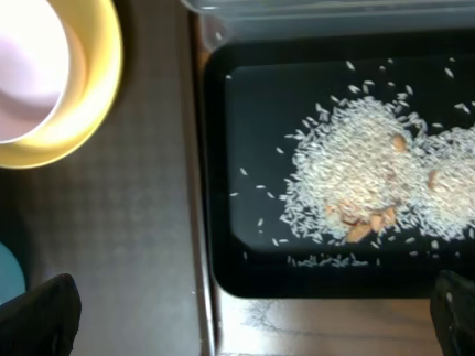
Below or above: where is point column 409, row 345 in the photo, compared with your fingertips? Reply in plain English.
In the photo, point column 409, row 345 is below the fingertips.
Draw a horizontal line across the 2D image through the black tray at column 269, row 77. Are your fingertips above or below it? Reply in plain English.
The fingertips appear below the black tray at column 269, row 77 in the 2D image.
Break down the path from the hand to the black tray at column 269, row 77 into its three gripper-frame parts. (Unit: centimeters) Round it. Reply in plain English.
2 centimetres to the right, 2 centimetres up and 22 centimetres forward to reach the black tray at column 269, row 77.
